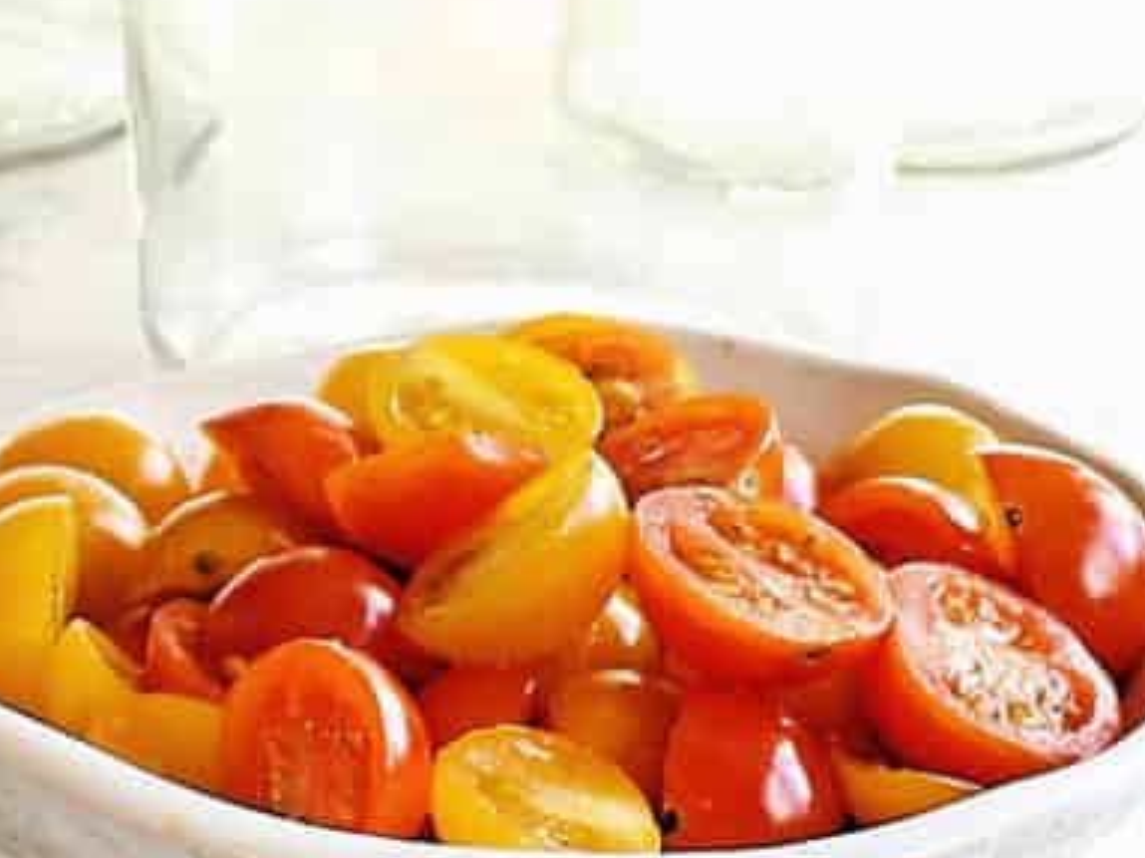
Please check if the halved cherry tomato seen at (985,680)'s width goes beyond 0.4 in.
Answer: Yes.
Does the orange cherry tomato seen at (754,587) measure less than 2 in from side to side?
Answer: Yes.
